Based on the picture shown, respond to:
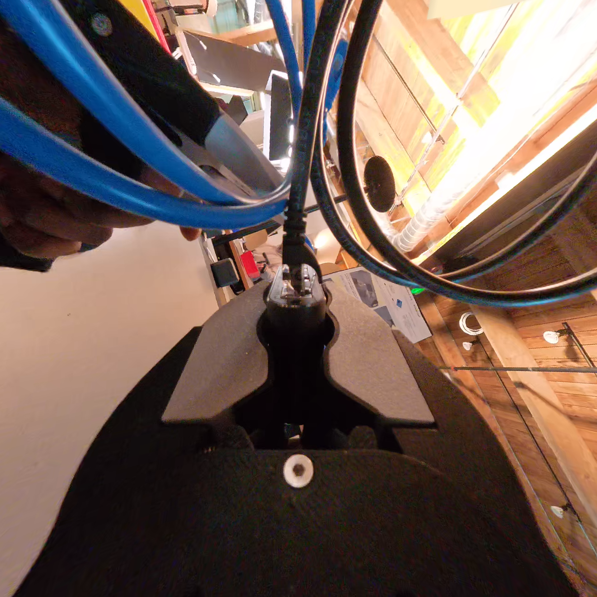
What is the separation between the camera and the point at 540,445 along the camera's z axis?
328.5cm

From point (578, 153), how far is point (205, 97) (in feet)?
6.813

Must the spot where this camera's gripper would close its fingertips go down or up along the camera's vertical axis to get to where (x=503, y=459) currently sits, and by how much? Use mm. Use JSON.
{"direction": "down", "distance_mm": 44}

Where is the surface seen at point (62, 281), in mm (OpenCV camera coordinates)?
(-169, -12, 180)

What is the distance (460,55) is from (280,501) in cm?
375.1

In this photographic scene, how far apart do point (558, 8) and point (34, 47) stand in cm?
323.9

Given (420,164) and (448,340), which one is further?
(448,340)

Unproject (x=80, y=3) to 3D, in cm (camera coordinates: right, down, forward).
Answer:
(-6.1, -8.3, 7.1)

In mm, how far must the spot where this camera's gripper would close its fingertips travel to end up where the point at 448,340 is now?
4850

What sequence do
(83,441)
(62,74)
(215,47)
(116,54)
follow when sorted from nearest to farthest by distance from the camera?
(62,74)
(116,54)
(83,441)
(215,47)

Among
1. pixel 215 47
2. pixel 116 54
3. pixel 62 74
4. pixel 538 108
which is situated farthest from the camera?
pixel 538 108

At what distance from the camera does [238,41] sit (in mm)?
4186

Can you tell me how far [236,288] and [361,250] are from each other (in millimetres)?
2196

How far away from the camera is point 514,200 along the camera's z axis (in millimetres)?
1704

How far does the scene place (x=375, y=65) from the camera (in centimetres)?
366.5

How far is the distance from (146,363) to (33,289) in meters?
0.114

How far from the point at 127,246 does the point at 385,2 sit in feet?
13.377

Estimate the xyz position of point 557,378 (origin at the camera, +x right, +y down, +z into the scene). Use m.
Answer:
(2.847, 0.882, 2.759)

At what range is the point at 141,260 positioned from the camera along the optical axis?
31.2 centimetres

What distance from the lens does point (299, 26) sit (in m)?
3.980

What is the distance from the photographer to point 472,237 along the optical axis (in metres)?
2.286

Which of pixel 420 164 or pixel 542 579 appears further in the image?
pixel 420 164

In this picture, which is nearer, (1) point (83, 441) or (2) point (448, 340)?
(1) point (83, 441)

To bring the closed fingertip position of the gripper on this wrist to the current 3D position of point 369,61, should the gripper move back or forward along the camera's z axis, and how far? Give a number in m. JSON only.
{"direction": "forward", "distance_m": 3.616}

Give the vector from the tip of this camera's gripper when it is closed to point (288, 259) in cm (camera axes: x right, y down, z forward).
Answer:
(-0.4, -0.8, -4.3)

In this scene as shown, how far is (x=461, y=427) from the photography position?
2.44 inches

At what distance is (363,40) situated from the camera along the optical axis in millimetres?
74
